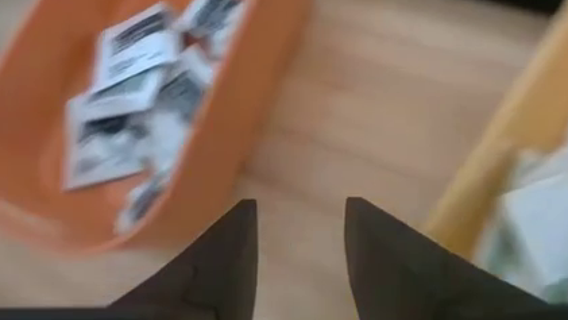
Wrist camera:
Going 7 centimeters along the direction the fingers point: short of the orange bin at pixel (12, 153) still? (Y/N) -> Y.
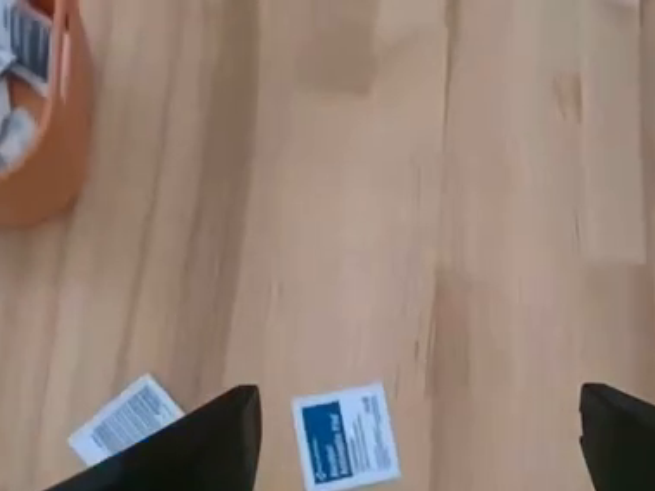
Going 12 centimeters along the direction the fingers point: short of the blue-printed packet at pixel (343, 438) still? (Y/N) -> Y.
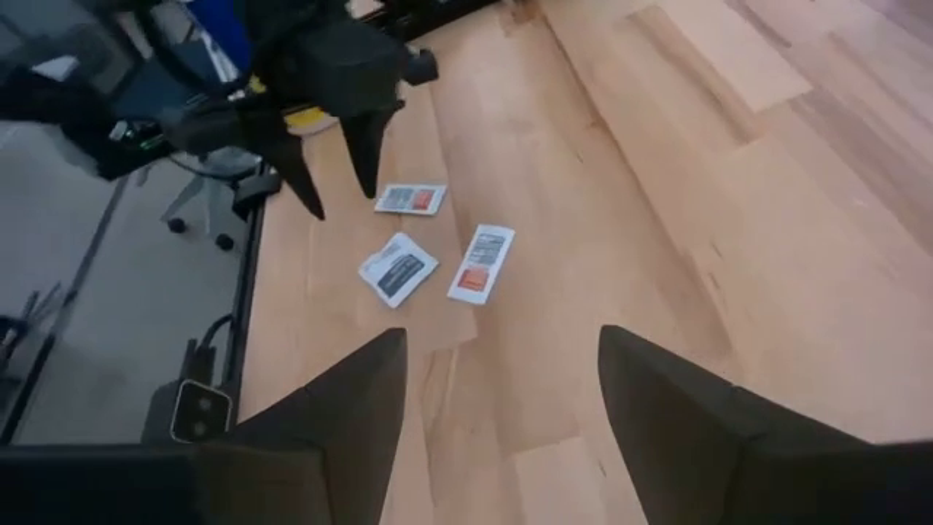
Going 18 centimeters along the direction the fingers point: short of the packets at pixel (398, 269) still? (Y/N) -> Y.
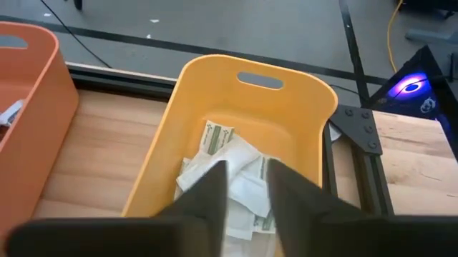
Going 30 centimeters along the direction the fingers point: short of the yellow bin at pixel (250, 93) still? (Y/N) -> N.
